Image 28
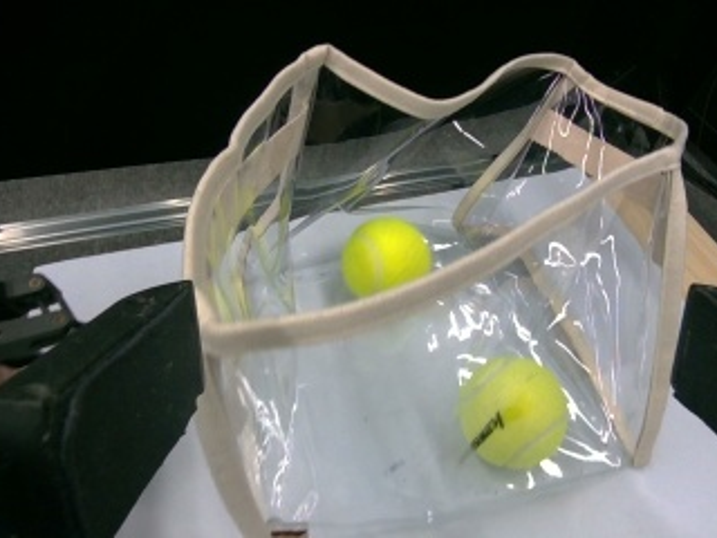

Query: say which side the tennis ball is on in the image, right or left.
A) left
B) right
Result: B
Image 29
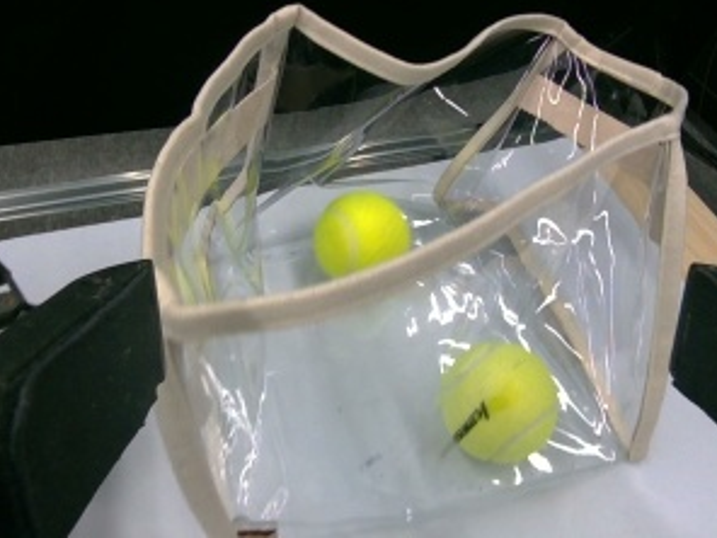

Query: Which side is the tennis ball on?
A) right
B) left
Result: A
